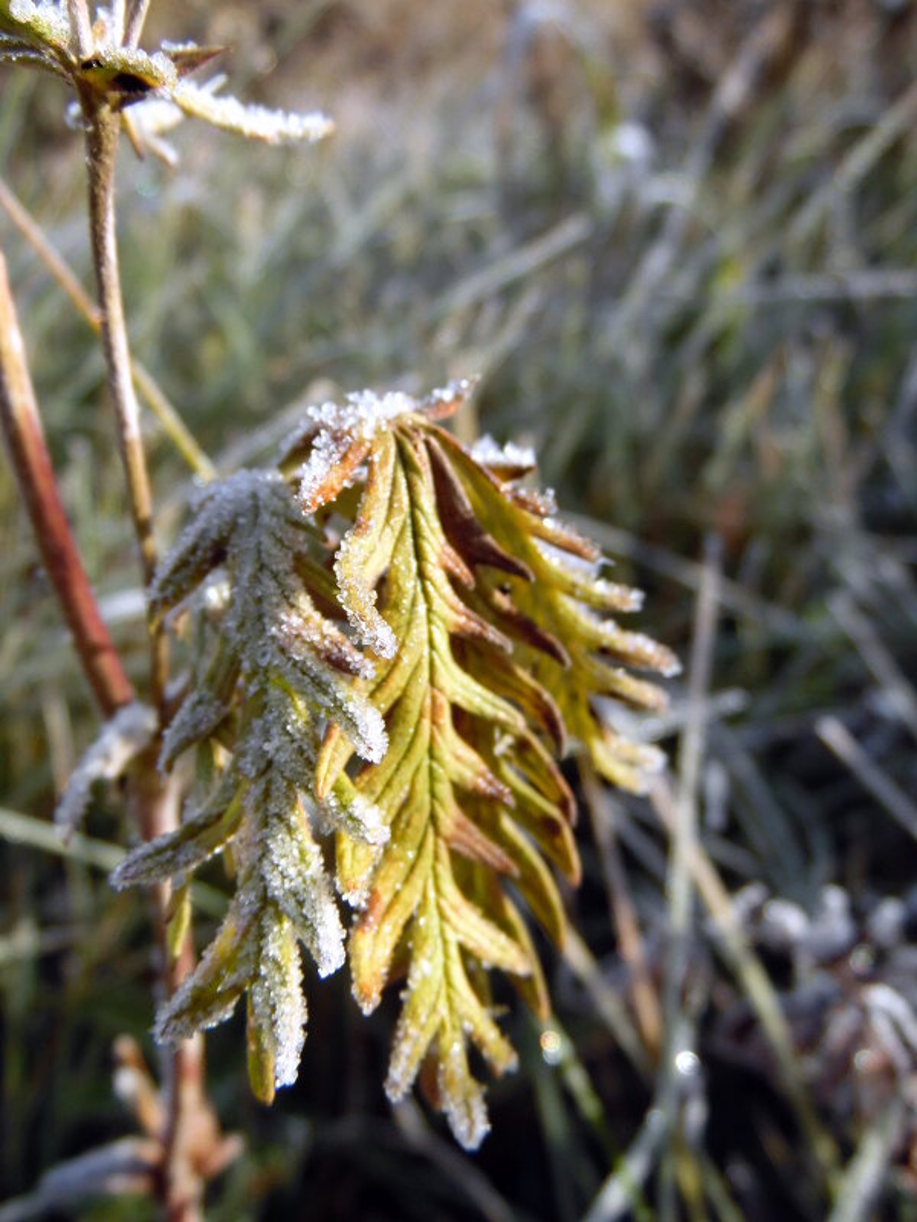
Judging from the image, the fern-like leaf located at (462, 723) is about 0.061 metres long.
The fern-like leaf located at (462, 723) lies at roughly 0.138 metres from the camera.
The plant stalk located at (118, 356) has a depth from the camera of 0.135 metres.
